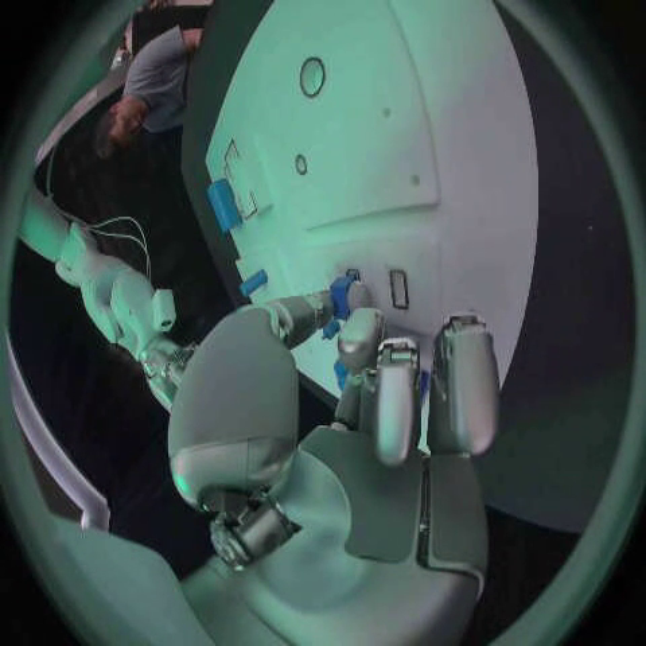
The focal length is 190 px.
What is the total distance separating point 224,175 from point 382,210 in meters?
0.247

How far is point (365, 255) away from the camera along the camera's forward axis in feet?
0.393

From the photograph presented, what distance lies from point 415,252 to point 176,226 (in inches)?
29.87

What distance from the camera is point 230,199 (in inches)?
8.35

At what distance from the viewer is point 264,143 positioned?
0.408 feet

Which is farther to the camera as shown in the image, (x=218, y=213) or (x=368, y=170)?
(x=218, y=213)

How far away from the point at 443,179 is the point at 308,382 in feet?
1.282

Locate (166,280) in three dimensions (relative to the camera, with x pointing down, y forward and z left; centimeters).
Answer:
(-13.4, 54.1, 62.7)

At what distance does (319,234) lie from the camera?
0.145 m

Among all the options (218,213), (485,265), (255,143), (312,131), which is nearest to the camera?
(485,265)

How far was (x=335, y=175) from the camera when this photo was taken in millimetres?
101

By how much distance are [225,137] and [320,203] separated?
179mm

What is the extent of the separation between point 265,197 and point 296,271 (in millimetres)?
70

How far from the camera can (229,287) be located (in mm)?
550

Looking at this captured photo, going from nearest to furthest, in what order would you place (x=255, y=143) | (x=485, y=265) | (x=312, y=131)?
(x=485, y=265)
(x=312, y=131)
(x=255, y=143)

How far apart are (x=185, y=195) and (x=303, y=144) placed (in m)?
0.636

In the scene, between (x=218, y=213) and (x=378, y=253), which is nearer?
(x=378, y=253)

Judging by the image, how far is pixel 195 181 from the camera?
339mm

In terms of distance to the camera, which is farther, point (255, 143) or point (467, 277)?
point (255, 143)

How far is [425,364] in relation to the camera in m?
0.133

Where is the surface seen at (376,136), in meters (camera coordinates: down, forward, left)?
(-0.077, 0.073, -0.026)

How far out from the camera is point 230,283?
0.502m

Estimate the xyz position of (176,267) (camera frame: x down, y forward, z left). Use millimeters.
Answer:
(-178, 563, 591)
